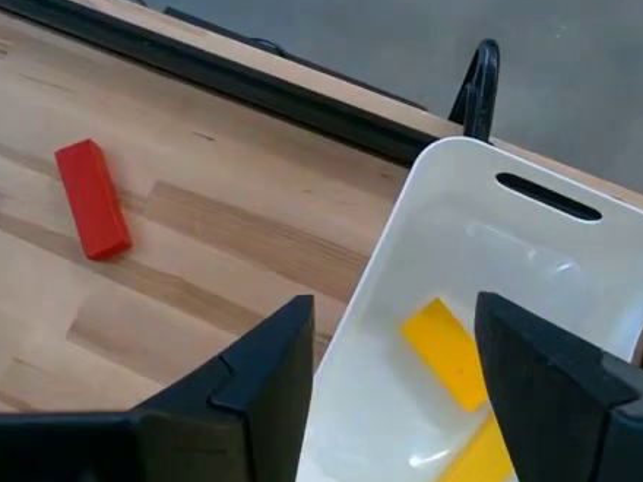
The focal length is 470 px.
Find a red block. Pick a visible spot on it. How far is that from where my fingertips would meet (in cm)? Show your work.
Where the fingertips would meet: pixel (399, 312), depth ≈ 10.9 cm
Red block: pixel (104, 238), depth ≈ 29.4 cm
Ahead = object depth − fingertip depth = 29.4 − 10.9 = 18.5 cm
Right of the fingertips ≈ -16.6 cm
Down from the fingertips ≈ -1.4 cm
Straight-line distance = √(ahead² + right² + down²) = √(18.5² + (-16.6)² + (-1.4)²) = 24.9 cm
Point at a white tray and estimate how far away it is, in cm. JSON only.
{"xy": [474, 238], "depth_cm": 30.8}
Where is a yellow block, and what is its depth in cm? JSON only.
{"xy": [439, 338], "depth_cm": 28.1}
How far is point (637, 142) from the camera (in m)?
1.256
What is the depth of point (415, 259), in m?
0.305
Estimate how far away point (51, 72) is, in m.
0.340
